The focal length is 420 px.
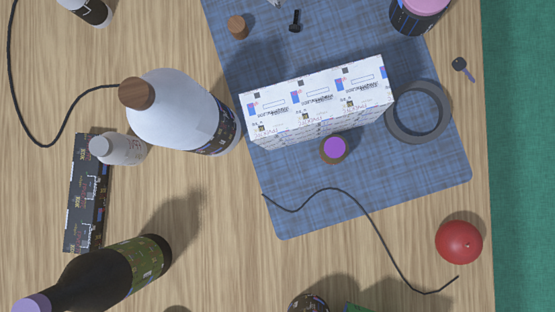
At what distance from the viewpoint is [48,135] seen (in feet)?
2.414

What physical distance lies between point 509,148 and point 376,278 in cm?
107.2

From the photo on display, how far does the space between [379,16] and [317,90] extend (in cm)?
26.5

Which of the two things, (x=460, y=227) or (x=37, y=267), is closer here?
(x=460, y=227)

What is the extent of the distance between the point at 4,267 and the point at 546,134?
1.617 meters

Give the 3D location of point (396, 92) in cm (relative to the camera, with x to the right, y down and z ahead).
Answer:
(18.4, -9.9, 65.7)

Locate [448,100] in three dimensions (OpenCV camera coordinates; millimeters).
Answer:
(263, -85, 648)

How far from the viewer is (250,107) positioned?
512 mm

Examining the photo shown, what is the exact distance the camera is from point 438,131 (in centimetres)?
64.7

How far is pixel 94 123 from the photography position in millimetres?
729

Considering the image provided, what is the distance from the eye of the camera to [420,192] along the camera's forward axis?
26.32 inches

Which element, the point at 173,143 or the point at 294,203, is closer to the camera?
the point at 173,143

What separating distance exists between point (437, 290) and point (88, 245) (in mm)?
556

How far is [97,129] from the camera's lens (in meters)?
0.728

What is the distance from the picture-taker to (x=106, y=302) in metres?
0.507

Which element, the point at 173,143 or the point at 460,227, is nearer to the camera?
the point at 173,143

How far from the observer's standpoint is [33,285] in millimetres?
724
